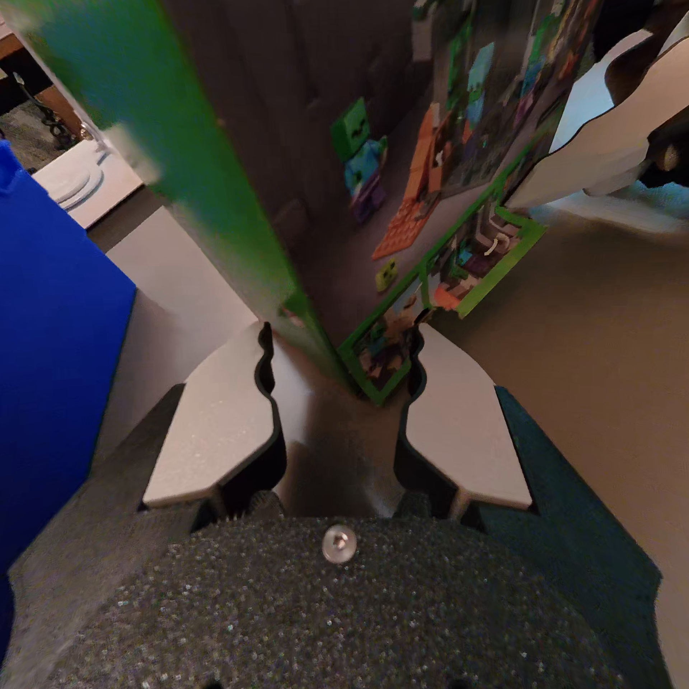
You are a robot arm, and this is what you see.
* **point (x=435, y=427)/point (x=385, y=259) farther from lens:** point (x=385, y=259)
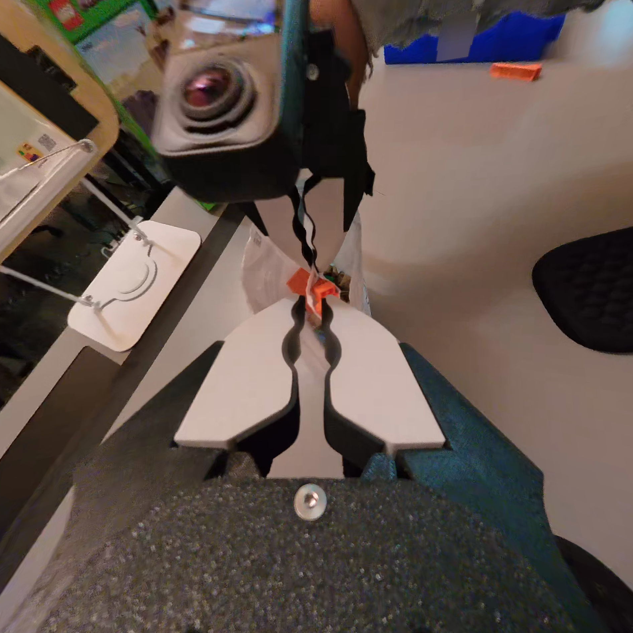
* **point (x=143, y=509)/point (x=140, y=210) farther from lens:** point (x=140, y=210)
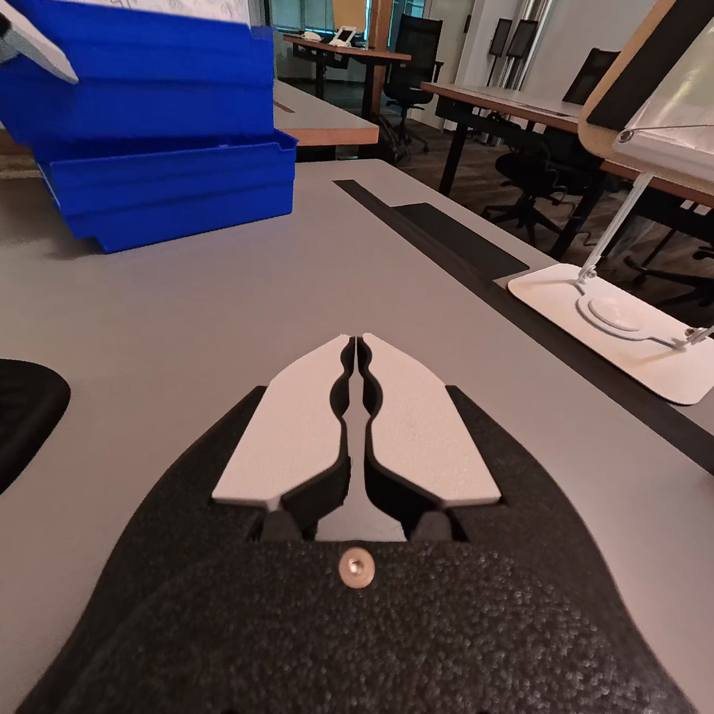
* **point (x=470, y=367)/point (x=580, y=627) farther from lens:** point (x=470, y=367)
